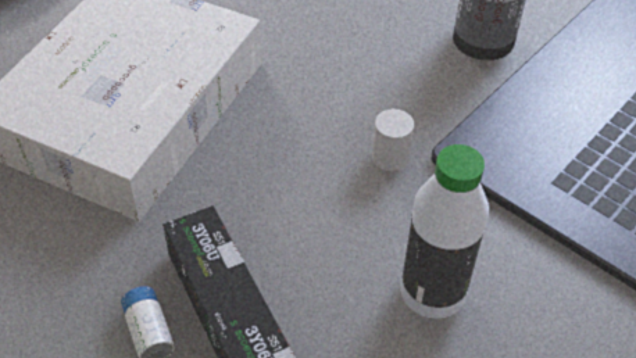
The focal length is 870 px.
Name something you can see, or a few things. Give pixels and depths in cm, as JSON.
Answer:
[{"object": "box", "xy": [245, 336], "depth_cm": 59.6}, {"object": "cylinder", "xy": [392, 139], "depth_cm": 71.7}]

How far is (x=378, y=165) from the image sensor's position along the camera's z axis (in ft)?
2.457

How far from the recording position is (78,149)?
68.5 centimetres

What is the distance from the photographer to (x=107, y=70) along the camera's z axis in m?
0.744

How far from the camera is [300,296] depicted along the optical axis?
2.185ft

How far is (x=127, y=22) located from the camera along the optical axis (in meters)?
0.783

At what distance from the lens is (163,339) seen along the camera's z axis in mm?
613

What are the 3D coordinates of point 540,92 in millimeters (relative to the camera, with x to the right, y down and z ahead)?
(200, -78, 794)

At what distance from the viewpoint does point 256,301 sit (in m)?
0.613

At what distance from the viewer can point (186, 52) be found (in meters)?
0.759
